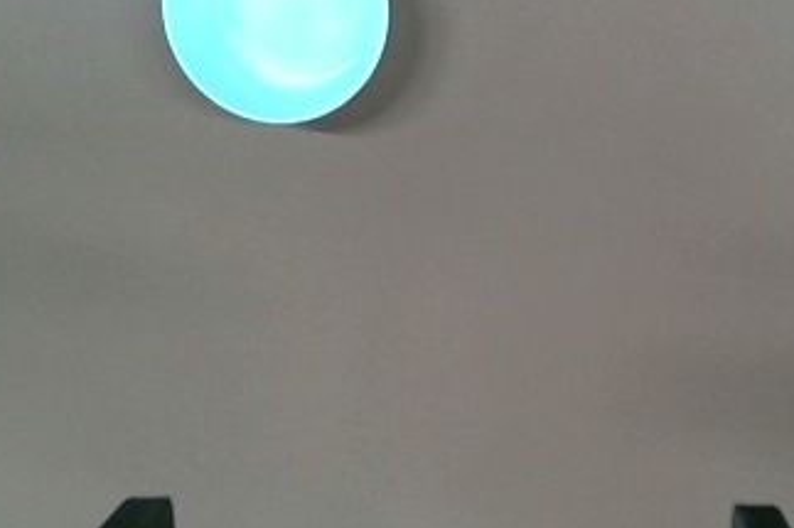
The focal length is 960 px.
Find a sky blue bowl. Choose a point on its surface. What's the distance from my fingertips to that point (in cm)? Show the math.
Where the fingertips would meet: pixel (462, 526), depth ≈ 16.4 cm
Sky blue bowl: pixel (274, 3), depth ≈ 52.9 cm
Forward = object depth − fingertip depth = 52.9 − 16.4 = 36.5 cm
Right of the fingertips ≈ -12.9 cm
Down from the fingertips ≈ -15.8 cm
Distance = √(forward² + right² + down²) = √(36.5² + (-12.9)² + (-15.8)²) = 41.8 cm
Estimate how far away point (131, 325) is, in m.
0.575
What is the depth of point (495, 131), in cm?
54.1
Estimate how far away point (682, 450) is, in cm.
57.2
